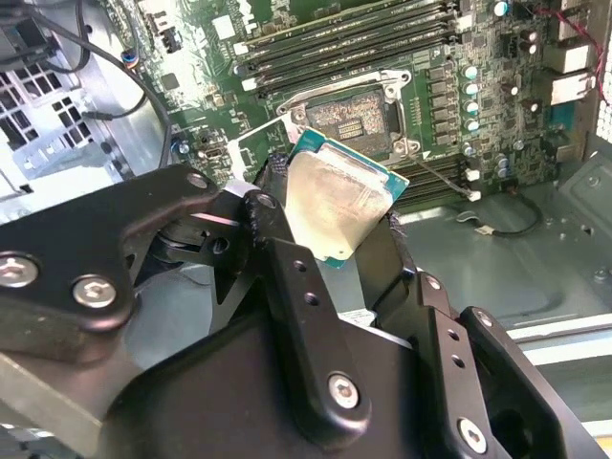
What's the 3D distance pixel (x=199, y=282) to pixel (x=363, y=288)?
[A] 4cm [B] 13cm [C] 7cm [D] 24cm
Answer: D
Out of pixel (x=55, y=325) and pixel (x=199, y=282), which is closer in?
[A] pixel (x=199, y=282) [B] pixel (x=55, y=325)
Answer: B
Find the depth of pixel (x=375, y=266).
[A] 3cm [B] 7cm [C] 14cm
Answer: C
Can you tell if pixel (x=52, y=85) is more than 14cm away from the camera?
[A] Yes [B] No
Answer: A
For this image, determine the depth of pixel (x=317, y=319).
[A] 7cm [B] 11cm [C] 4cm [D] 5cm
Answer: A
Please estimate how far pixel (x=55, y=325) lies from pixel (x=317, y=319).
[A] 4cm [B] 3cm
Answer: A
